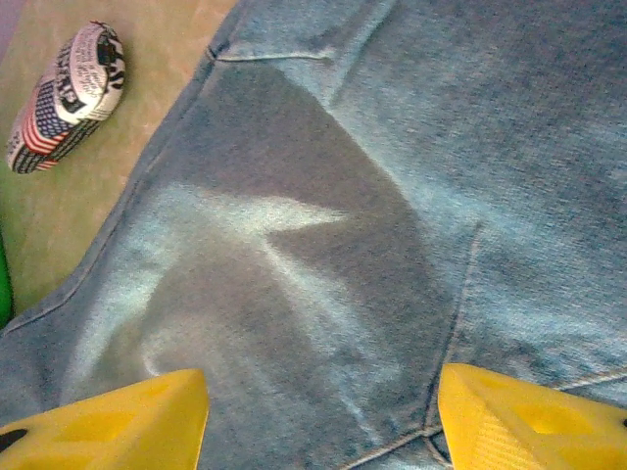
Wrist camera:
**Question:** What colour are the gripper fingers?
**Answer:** Yellow

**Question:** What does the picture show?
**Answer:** A gripper is held over a piece of denim clothing, with a small printed cloth item lying nearby.

**Question:** Is the spot at pixel (602, 33) nearer to the point the photo was taken from than the spot at pixel (221, 95)?
**Answer:** Yes

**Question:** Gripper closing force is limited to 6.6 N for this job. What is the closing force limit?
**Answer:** The closing force limit is 6.6 N.

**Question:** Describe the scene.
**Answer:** A blue denim garment with visible seams fills most of the view, with a shadow across it. At the upper left, a small stuffed item with a flag and newsprint pattern lies on a greenish surface. Two yellow gripper fingers reach in from the bottom corners, and a bit of something green shows at the left edge.

**Question:** What's the distance from my viewpoint to the denim near (323, 225)?
**Answer:** 0.171 m

